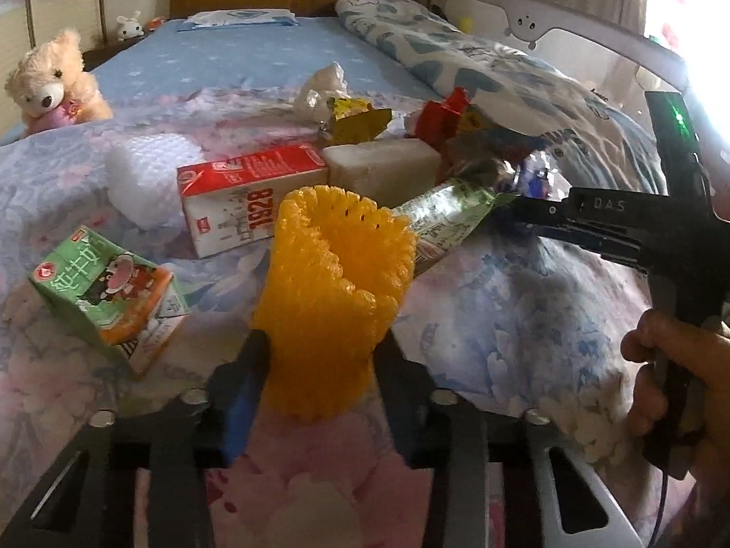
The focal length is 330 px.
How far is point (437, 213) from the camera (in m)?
0.174
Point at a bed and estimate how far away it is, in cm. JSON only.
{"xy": [239, 41], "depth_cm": 106.4}
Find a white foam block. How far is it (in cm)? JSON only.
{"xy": [381, 167], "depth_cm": 18.9}
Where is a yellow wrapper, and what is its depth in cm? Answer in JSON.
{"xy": [355, 120], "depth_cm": 25.9}
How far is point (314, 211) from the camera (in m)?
0.109
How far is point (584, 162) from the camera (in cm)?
39.3
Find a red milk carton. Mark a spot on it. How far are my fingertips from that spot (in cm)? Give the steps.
Where the fingertips would meet: at (317, 339), depth ≈ 13.1 cm
Red milk carton: at (250, 199), depth ≈ 17.8 cm
Ahead = object depth - fingertip depth = 17.8 - 13.1 = 4.7 cm
Right of the fingertips ≈ -3.8 cm
Down from the fingertips ≈ -6.6 cm
Total distance = √(ahead² + right² + down²) = √(4.7² + (-3.8)² + (-6.6)²) = 8.9 cm
